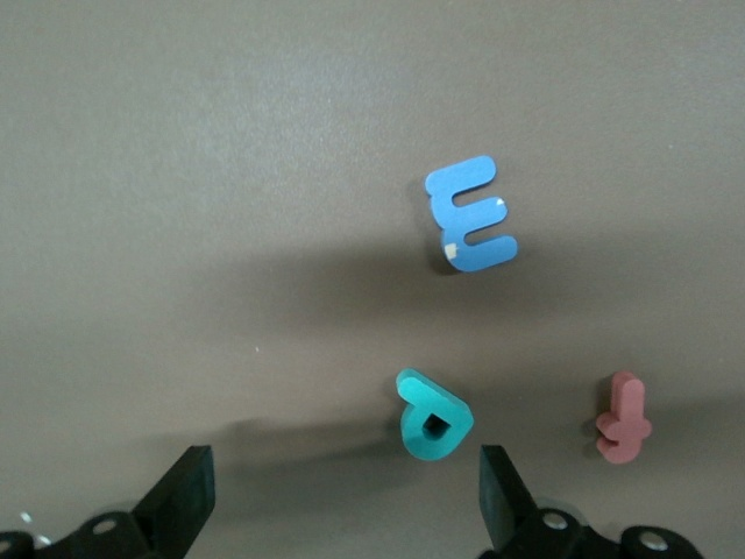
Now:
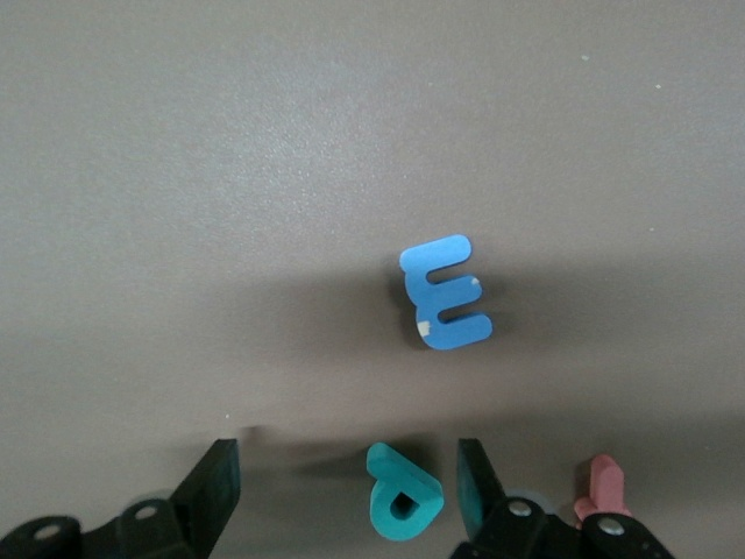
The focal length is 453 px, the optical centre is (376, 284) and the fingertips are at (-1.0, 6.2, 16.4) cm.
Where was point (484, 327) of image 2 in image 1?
[510, 248]
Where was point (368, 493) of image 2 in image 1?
[398, 417]
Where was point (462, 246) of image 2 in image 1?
[487, 167]
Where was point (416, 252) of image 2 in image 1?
[441, 174]
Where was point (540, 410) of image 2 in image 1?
[563, 329]
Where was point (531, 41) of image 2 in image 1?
out of view
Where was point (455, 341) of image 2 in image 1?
[482, 263]
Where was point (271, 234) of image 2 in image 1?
[294, 164]
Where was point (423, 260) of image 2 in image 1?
[448, 182]
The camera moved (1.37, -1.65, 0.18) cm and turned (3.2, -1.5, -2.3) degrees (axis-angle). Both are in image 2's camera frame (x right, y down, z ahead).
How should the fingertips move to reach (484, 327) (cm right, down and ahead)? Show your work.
In image 1: (510, 248)
Lens distortion: small
With the camera's turn undone = (510, 248) rotated by (-3.2, 1.5, 2.3) degrees = (523, 279)
Parallax in y = 279 − 327 = -48 px
Pixels from centre = 279 − 284 = -5 px
Depth = (focal length × move down − pixels from centre × move ahead) ÷ parallax = (453 × (-1.65) − (-5) × 0.18) ÷ (-48) = (-747.45 − (-0.9)) ÷ (-48) = -746.55 ÷ (-48) = 15.6 cm
Right of the camera = (x − centre x) × depth ÷ focal length = (484 − 376) × 15.6 ÷ 453 = 3.7 cm
Down from the camera = (y − centre y) × depth ÷ focal length = (327 − 284) × 15.6 ÷ 453 = 1.5 cm
From the fingertips = (right, down, depth) − fingertips = (3.7, 1.5, 15.6) − (-1.0, 6.2, 16.4) = (4.7, -4.7, -0.8) cm
Between the fingers? no
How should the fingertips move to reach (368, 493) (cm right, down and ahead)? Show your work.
In image 1: (398, 417)
Lens distortion: small
With the camera's turn undone = (398, 417) rotated by (-3.2, 1.5, 2.3) degrees = (404, 446)
Parallax in y = 446 − 493 = -47 px
Pixels from centre = 446 − 284 = 162 px
Depth = (focal length × move down − pixels from centre × move ahead) ÷ parallax = (453 × (-1.65) − 162 × 0.18) ÷ (-47) = (-747.45 − 29.16) ÷ (-47) = -776.61 ÷ (-47) = 16.5 cm
Right of the camera = (x − centre x) × depth ÷ focal length = (368 − 376) × 16.5 ÷ 453 = -0.3 cm
Down from the camera = (y − centre y) × depth ÷ focal length = (493 − 284) × 16.5 ÷ 453 = 7.6 cm
From the fingertips = (right, down, depth) − fingertips = (-0.3, 7.6, 16.5) − (-1.0, 6.2, 16.4) = (0.7, 1.4, 0.1) cm
Between the fingers? maybe
